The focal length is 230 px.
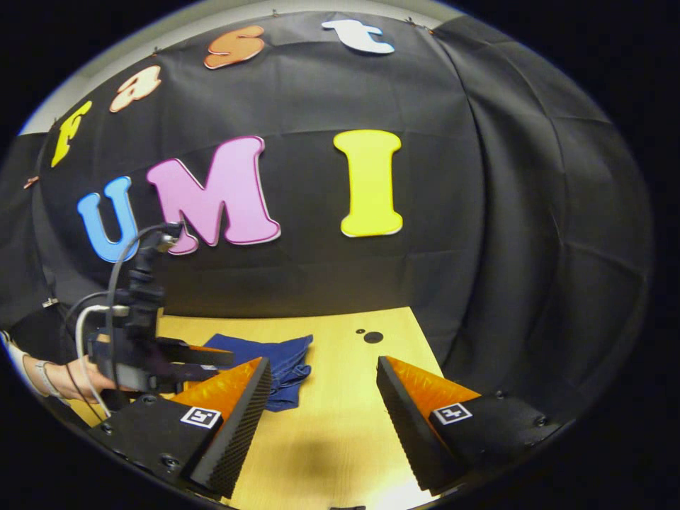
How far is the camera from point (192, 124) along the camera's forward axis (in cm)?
42.5

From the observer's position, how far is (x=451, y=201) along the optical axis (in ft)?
1.99

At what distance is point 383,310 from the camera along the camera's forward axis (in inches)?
28.58

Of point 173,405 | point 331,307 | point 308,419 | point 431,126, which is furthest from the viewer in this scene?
point 331,307

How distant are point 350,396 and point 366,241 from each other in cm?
45.2

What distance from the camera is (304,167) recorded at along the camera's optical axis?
0.53 m

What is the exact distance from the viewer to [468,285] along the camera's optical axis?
688mm

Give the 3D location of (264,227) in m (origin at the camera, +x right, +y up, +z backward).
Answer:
(-0.198, 0.085, -0.571)

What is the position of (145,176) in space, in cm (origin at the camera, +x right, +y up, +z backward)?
(-57.3, 27.8, -45.2)

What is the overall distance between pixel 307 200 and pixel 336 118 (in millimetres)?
262

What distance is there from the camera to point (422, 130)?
51.8cm

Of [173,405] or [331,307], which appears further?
[331,307]

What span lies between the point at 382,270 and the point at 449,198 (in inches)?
12.66

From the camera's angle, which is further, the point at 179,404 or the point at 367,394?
the point at 367,394

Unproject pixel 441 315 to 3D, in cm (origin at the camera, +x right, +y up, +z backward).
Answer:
(37.5, -24.4, -74.1)

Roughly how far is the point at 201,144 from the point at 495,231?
880 millimetres

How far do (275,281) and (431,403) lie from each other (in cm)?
61.9

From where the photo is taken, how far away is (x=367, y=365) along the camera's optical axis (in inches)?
19.96

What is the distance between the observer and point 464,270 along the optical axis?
0.68 metres

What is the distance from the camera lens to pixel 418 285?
703 millimetres

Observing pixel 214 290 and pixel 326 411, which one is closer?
pixel 326 411

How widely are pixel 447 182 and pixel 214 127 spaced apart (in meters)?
0.67

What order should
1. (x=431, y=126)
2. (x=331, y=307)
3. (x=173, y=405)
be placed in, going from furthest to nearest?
(x=331, y=307), (x=431, y=126), (x=173, y=405)
